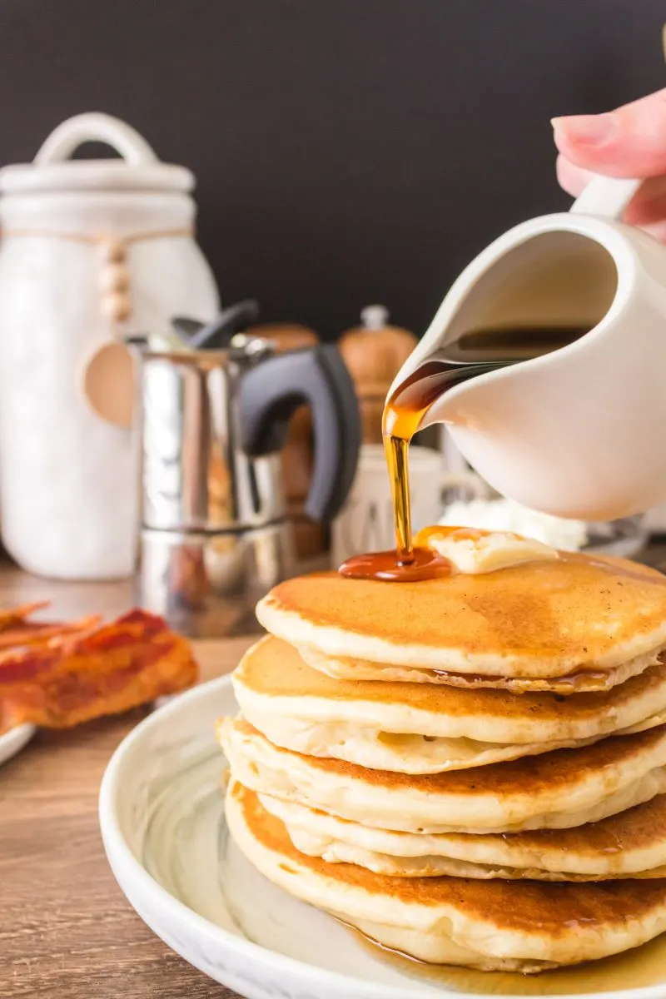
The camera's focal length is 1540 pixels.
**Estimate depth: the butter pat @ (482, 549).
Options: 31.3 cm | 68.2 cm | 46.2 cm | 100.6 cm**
46.2 cm

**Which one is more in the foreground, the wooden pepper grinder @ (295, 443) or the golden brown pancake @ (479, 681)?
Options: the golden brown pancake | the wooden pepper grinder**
the golden brown pancake

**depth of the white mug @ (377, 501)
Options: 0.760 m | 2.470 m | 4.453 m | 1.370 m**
0.760 m

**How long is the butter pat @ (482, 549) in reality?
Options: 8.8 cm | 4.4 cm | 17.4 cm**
4.4 cm

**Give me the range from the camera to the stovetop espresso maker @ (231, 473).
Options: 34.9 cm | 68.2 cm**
68.2 cm

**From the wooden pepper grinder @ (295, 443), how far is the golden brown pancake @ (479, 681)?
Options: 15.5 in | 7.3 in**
15.5 in

